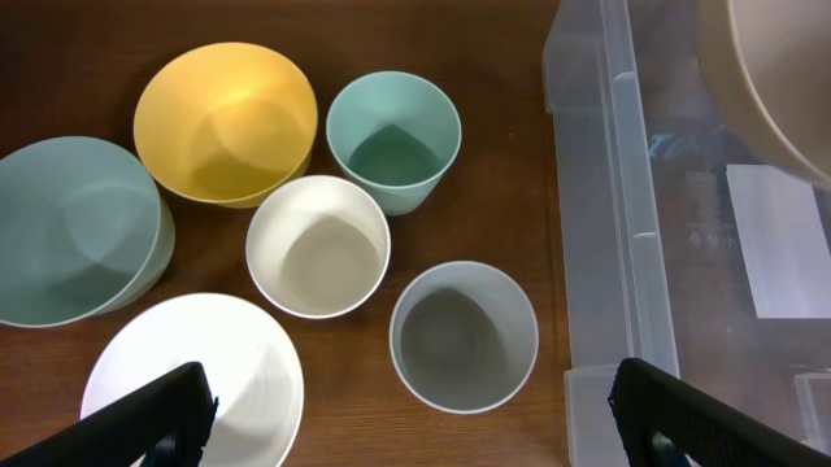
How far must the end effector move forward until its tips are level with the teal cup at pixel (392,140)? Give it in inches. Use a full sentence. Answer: The approach depth from the fingertips to the teal cup at pixel (392,140) is about 9.6 in.
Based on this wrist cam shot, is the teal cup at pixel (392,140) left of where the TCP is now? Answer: yes
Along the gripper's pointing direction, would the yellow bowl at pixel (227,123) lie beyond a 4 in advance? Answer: yes
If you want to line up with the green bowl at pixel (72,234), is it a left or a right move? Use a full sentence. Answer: The green bowl at pixel (72,234) lies to the gripper's left.
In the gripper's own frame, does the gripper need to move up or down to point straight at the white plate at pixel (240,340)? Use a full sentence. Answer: To aim directly at the white plate at pixel (240,340), the end effector must shift, in its own frame, down.
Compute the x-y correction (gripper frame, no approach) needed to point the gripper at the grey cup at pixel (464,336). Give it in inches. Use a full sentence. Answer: Aligning the claw with the grey cup at pixel (464,336) in gripper coordinates takes 1.3 in right and 4.7 in down.
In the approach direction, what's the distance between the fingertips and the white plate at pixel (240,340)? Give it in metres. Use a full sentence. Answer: In the gripper's forward direction, the gap from the tips to the white plate at pixel (240,340) measures 0.148 m.
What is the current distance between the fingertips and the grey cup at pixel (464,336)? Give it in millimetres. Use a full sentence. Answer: From the fingertips, the distance to the grey cup at pixel (464,336) comes to 204 mm.
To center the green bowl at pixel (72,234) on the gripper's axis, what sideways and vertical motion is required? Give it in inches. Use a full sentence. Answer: To line the gripper up with the green bowl at pixel (72,234) in its own frame, it should move 9.6 in left and 2.2 in down.
